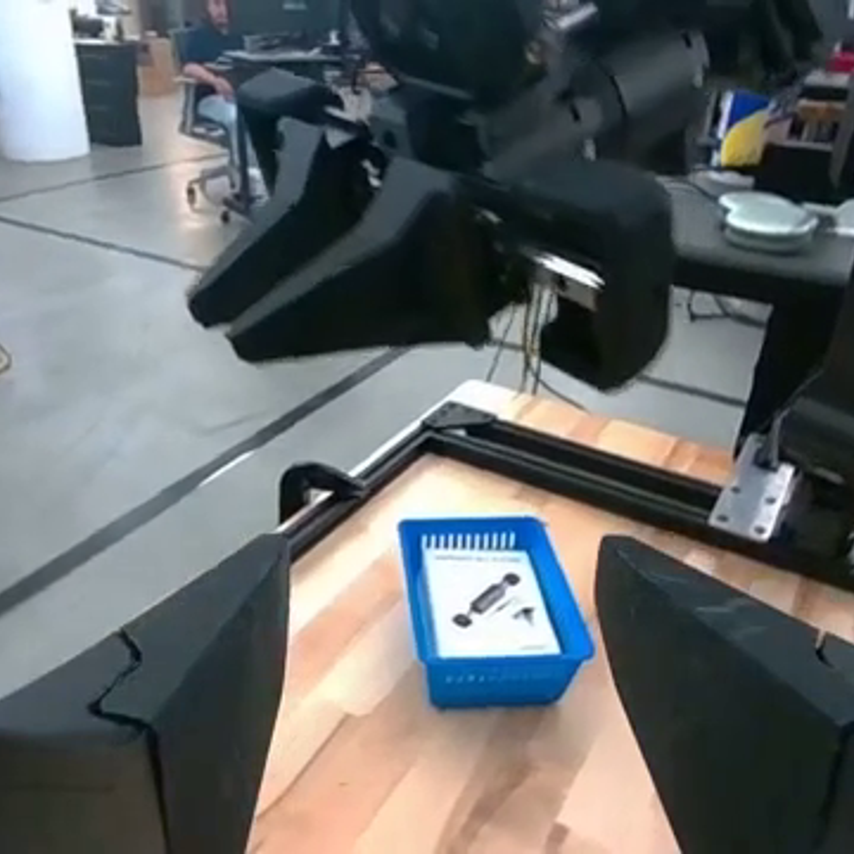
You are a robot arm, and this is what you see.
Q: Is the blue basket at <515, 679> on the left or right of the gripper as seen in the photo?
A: Hmm, right.
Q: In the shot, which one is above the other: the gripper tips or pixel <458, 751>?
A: The gripper tips appear above pixel <458, 751> in the shot.
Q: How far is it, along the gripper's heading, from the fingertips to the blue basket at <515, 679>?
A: 31.3 centimetres in the pointing direction.
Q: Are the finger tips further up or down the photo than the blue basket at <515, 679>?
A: The finger tips are further up in the photo.
